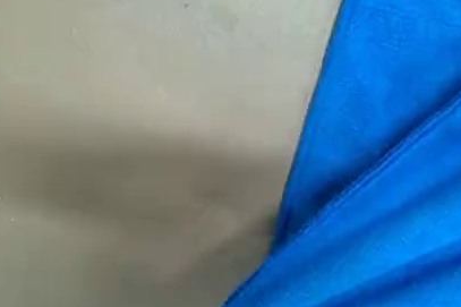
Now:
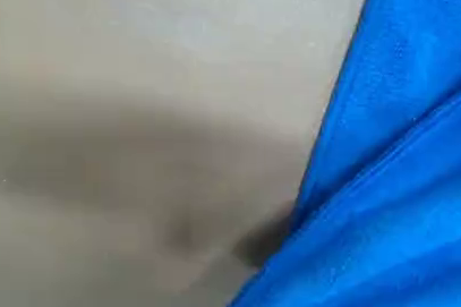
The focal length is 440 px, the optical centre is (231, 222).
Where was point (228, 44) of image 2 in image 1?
[207, 89]
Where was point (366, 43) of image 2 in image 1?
[328, 84]
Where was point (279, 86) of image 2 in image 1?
[253, 123]
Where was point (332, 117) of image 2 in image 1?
[302, 148]
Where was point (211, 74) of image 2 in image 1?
[193, 114]
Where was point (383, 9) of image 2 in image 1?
[341, 54]
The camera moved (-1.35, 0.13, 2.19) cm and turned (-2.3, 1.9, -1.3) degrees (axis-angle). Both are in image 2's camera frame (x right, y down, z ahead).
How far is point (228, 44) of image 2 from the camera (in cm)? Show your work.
Match in image 1: (207, 89)
Lens distortion: small
Without the rotation = (207, 89) rotated by (2.3, -1.9, 1.3) degrees = (195, 68)
Shift in x = 195 − 228 = -33 px
Pixels from centre = 195 − 231 = -36 px
Depth = (focal length × move right − pixels from centre × move ahead) ÷ shift = (440 × (-1.35) − (-36) × 2.19) ÷ (-33) = (-594 − (-78.84)) ÷ (-33) = -515.16 ÷ (-33) = 15.6 cm
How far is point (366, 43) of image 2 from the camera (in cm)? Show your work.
Match in image 1: (328, 84)
Lens distortion: small
Without the rotation = (328, 84) rotated by (2.3, -1.9, 1.3) degrees = (317, 67)
Shift in x = 317 − 366 = -49 px
Pixels from centre = 317 − 231 = 86 px
Depth = (focal length × move right − pixels from centre × move ahead) ÷ shift = (440 × (-1.35) − 86 × 2.19) ÷ (-49) = (-594 − 188.34) ÷ (-49) = -782.34 ÷ (-49) = 16.0 cm
